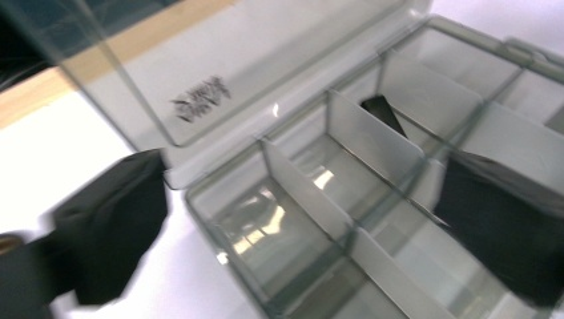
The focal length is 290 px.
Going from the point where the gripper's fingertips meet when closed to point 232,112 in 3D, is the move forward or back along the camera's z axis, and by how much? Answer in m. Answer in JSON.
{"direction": "forward", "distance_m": 0.038}

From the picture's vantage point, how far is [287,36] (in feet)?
0.47

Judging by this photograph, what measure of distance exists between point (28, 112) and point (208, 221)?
24.4 centimetres

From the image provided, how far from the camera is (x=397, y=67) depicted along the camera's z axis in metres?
0.17

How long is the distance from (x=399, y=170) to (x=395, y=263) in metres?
0.06

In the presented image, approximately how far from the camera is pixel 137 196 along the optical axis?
72mm

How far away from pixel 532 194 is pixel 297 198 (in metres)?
0.11

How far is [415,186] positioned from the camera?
0.15 meters

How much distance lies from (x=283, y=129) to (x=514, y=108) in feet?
0.50

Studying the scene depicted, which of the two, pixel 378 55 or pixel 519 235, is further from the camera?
pixel 378 55

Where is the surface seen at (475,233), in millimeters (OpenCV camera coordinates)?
(52, 20, 77)

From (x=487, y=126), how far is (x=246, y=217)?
14.1 cm

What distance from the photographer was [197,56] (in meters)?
0.12

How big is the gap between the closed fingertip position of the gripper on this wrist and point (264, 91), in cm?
6.2

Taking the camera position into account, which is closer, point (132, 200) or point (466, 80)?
point (132, 200)

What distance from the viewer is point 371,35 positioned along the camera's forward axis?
18.4cm

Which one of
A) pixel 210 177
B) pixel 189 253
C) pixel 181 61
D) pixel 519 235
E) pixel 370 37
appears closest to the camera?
pixel 519 235

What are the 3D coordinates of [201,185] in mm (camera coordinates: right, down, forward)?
(-38, 12, 136)

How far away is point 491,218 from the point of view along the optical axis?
0.07 metres

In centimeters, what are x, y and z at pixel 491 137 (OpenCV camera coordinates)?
(11.3, -1.2, 15.5)

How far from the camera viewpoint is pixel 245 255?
0.16 m

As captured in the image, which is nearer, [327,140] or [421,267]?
[421,267]

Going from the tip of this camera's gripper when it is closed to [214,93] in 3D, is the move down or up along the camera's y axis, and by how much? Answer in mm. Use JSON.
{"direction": "up", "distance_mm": 33}

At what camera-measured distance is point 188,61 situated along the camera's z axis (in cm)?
11.7

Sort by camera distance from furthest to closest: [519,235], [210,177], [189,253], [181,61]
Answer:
[189,253], [210,177], [181,61], [519,235]

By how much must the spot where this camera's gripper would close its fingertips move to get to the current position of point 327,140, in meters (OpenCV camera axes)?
(0.021, -0.015, 0.082)

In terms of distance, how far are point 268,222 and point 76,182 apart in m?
0.14
